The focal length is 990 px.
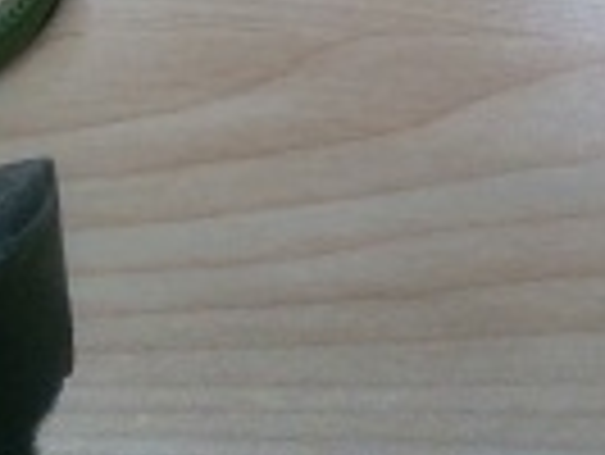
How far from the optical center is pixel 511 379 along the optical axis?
128mm

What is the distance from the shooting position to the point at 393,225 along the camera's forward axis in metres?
0.15

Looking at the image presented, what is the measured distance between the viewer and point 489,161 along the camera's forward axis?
15.1 centimetres

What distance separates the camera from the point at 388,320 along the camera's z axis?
0.14 metres

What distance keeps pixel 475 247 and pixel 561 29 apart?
48 millimetres

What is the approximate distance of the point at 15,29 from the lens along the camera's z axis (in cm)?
18.2

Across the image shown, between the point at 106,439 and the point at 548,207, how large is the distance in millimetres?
69

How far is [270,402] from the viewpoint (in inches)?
5.22

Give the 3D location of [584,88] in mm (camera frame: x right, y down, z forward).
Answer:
(46, -22, 156)

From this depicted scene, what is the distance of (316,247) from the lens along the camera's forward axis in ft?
0.48

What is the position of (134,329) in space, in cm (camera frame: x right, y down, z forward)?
(-2.3, 1.4, 14.4)

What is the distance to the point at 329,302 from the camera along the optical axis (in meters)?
0.14

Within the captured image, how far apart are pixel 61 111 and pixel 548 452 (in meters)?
0.10

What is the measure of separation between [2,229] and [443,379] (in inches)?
2.56

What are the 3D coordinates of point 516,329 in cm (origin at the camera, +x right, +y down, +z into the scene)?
(2.9, 1.4, 13.2)

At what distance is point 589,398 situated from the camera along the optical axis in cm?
12.4

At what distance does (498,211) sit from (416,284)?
0.02m

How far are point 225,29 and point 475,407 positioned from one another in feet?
0.29
